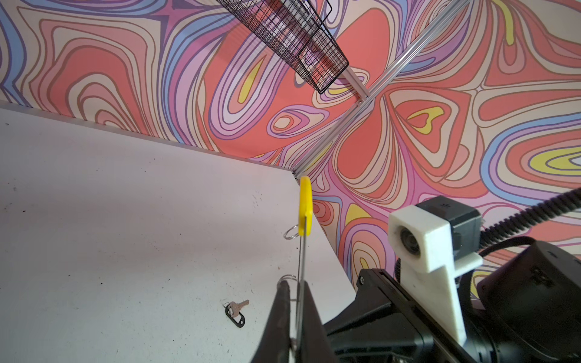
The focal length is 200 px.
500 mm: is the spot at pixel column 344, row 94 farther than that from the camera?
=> yep
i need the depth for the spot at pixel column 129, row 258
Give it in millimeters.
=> about 353 mm
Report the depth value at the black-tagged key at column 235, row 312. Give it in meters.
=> about 0.412 m
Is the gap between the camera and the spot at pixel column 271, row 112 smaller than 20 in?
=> nope
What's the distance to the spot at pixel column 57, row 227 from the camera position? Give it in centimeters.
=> about 31.6 cm
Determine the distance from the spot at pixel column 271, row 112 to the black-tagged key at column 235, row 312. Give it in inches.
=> about 22.1 in
